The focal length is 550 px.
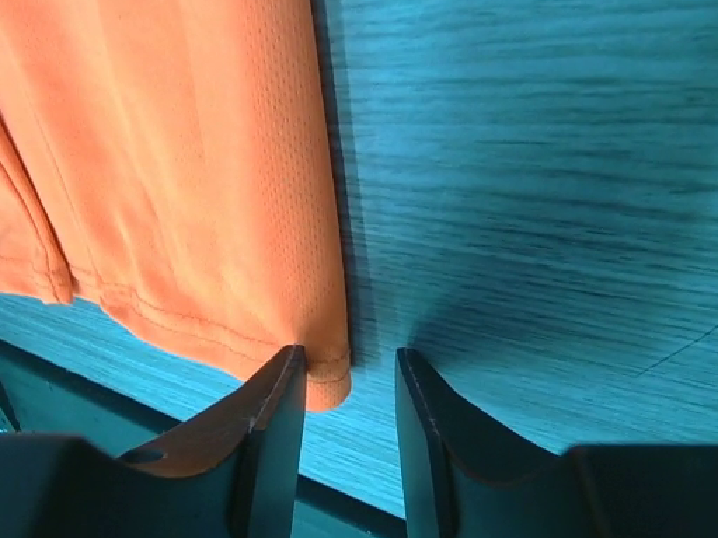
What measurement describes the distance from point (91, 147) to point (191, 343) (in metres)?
0.071

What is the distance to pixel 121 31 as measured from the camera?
13.9cm

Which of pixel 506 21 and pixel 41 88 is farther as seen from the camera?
pixel 41 88

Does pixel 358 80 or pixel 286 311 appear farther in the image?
pixel 286 311

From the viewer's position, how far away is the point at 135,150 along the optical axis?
16.0 centimetres

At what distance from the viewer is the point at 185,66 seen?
131 millimetres

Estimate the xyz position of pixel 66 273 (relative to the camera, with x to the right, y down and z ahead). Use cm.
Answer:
(-12.0, 0.2, 22.3)

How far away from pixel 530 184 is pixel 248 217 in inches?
2.65

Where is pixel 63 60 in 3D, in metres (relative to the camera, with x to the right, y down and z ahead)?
(-0.085, -0.060, 0.159)

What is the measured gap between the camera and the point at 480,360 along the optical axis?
0.456 ft

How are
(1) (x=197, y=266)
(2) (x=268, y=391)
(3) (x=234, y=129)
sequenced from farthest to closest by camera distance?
(1) (x=197, y=266) → (3) (x=234, y=129) → (2) (x=268, y=391)

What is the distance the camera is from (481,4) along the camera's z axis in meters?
0.097

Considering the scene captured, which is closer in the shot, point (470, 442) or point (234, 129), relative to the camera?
point (470, 442)

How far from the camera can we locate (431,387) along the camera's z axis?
0.107 meters

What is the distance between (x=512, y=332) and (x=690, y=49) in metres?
0.068

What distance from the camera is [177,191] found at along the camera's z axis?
156 millimetres

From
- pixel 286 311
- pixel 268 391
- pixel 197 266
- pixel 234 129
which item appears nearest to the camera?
pixel 268 391

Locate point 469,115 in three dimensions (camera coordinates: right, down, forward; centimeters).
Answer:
(2.1, -3.0, 10.8)

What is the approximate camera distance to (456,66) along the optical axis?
10.5 centimetres

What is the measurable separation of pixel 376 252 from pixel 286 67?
4.9 cm

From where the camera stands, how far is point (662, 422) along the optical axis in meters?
0.120

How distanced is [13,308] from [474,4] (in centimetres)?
31.1

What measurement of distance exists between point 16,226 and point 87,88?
0.326 ft
